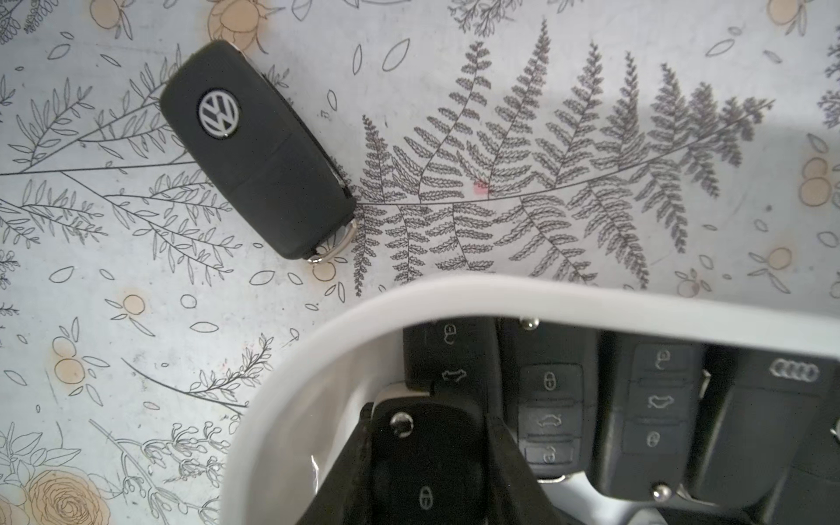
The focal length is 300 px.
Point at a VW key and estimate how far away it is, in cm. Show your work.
Location: (257, 149)
Edges: (217, 188), (302, 121)
Size in pixels = sqrt((302 - 217)**2 + (188 - 121)**2) = 108 px
Actual size ~ 3.4 cm
Depth = focal length * actual size / size in pixels = 300 * 3.4 / 108 = 9.4 cm
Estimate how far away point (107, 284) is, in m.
0.117
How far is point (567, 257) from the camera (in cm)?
11.2
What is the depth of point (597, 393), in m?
0.102
